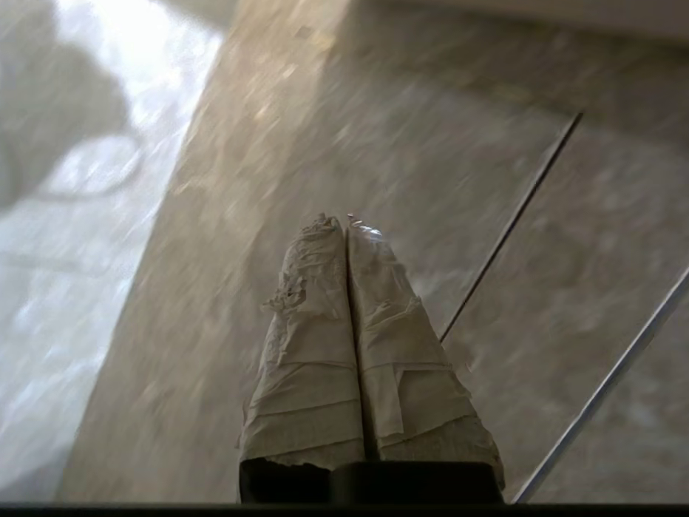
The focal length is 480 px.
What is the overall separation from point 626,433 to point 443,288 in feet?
0.404

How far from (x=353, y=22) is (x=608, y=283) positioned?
319 millimetres

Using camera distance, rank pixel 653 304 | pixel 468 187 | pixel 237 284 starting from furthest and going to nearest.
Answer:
pixel 237 284, pixel 468 187, pixel 653 304

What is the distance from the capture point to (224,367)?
0.480 meters

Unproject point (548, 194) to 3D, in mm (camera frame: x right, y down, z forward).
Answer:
(115, -36, 280)

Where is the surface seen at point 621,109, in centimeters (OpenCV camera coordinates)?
(14.5, -7.8, 26.3)

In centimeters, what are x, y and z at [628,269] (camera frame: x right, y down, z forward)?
(14.0, 0.6, 24.8)

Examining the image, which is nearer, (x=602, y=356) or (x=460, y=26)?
(x=602, y=356)

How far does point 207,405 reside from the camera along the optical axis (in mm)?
490

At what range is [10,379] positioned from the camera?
0.635 meters

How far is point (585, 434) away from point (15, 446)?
795 mm

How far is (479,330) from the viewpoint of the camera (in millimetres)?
292

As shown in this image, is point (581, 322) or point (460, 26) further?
point (460, 26)

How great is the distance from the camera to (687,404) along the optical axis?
22.3 cm

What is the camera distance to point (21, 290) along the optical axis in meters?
0.594

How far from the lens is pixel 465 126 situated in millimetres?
325

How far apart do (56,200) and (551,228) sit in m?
0.571

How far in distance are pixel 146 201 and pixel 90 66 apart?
19.1cm

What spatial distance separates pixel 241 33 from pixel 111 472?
0.612 meters

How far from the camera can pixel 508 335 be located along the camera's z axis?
0.919ft

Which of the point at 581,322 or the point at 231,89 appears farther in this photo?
the point at 231,89

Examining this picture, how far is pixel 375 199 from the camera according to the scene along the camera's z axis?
37.0 centimetres

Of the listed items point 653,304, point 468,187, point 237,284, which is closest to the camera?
point 653,304
